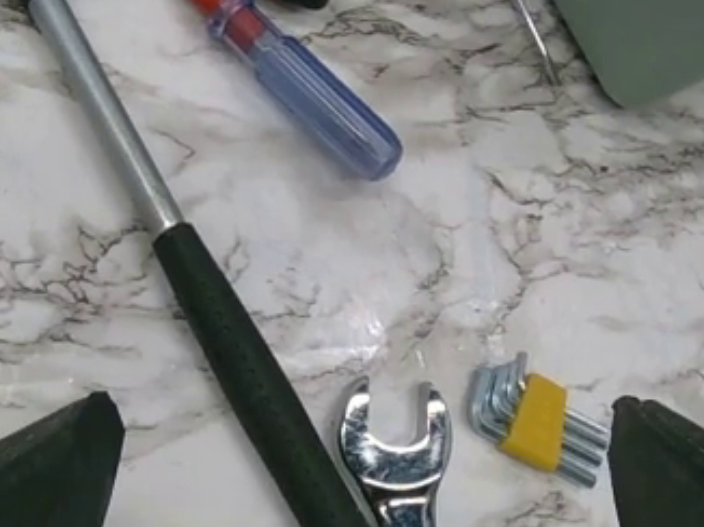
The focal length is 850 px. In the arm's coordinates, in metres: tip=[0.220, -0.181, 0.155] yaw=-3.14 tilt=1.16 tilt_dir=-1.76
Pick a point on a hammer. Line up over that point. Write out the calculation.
Hammer: at (247, 392)
Spot straight below the gripper: (209, 468)
Offset right in the picture ≈ 0.008 m
Offset up in the picture ≈ 0.024 m
Picture right, in the arm's axes = (cos(yaw), sin(yaw)) = (cos(-3.14), sin(-3.14)) = (-1.000, -0.002)
Picture up, in the arm's axes = (-sin(yaw), cos(yaw)) = (0.002, -1.000)
Move = offset right * picture right + offset up * picture up = 0.008 * (-1.000, -0.002) + 0.024 * (0.002, -1.000) = (-0.008, -0.024) m
New position = tip + move = (0.220, -0.181) + (-0.008, -0.024) = (0.212, -0.205) m
Distance to move = sqrt((-0.008)^2 + (-0.024)^2) = 0.025 m
Already lined up (within 0.02 m)? 0.025 >= 0.02, so no
